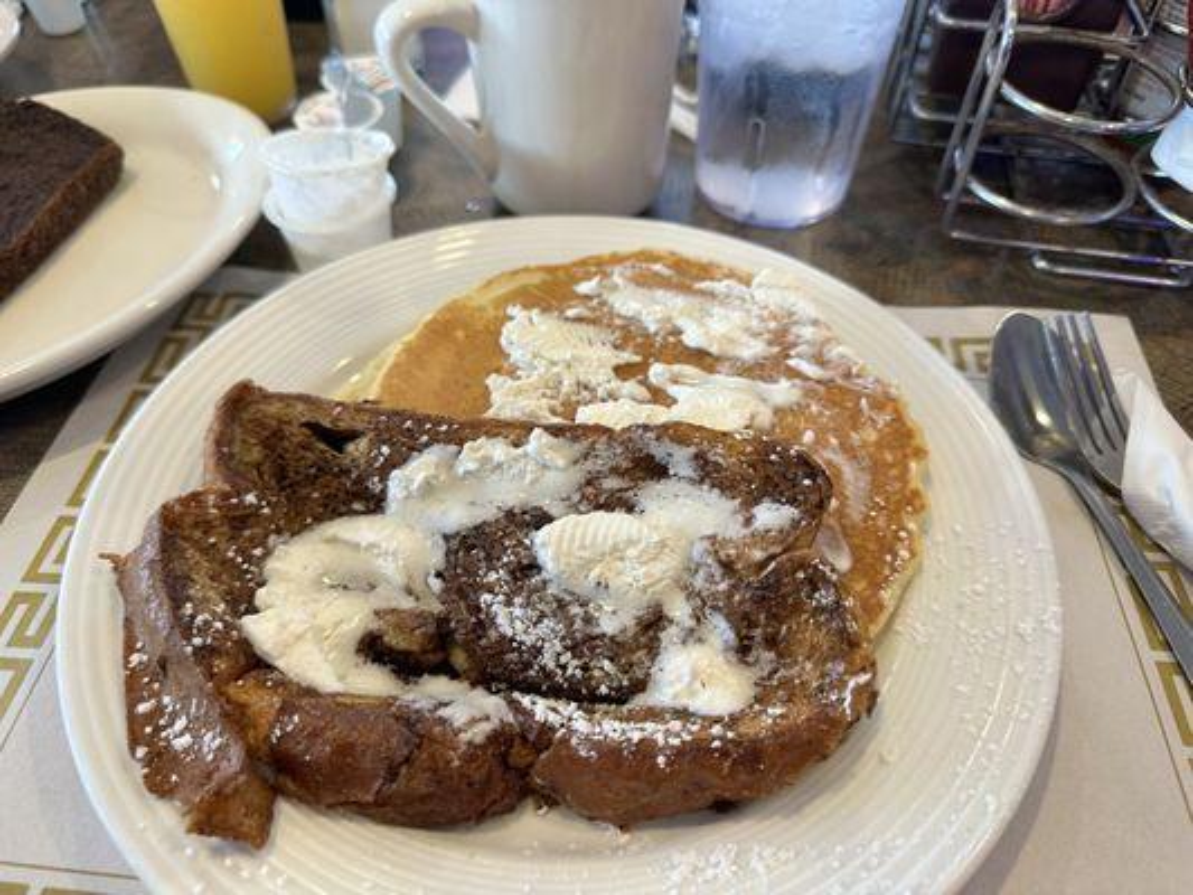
the french toast slice at (x=545, y=712) real-world length (cm) ... 15.3
the metal fork camera distance (cm) ... 34.9
